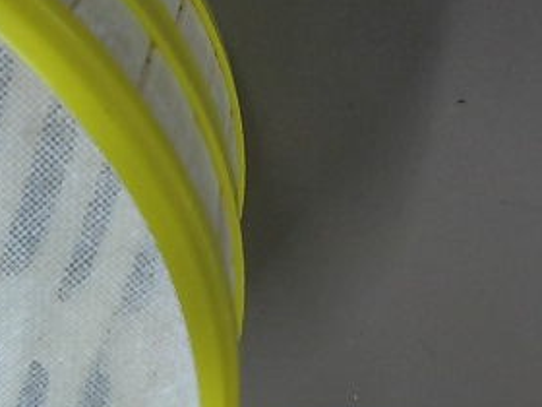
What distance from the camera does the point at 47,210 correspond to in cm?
18.4

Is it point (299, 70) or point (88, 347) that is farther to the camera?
point (299, 70)

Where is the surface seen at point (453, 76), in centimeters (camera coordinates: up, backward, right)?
(3.7, -26.6, 5.3)

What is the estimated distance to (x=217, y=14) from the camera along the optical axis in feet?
0.84

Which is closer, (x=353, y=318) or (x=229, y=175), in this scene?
(x=229, y=175)

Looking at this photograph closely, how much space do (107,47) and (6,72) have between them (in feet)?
0.09

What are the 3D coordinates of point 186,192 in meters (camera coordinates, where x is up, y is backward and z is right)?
(0.002, -0.158, -0.015)

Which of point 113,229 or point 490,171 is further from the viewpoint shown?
point 490,171

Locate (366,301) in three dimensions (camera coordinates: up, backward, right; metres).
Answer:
(-0.033, -0.300, 0.032)

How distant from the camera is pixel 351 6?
0.26 meters

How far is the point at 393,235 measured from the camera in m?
0.29

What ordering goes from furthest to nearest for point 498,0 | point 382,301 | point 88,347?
point 382,301 > point 498,0 > point 88,347

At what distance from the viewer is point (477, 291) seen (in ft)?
0.98

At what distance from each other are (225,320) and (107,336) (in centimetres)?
3.9

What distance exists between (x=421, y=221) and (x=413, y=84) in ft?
0.15

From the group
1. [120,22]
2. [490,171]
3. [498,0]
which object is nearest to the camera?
[120,22]

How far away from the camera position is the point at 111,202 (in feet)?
0.59

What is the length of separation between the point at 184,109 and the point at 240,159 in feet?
0.25

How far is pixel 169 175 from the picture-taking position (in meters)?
0.15

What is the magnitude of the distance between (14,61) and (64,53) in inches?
1.21

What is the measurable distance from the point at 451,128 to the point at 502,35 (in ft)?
0.10

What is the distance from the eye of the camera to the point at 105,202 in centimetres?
18.0

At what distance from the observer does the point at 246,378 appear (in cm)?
31.3
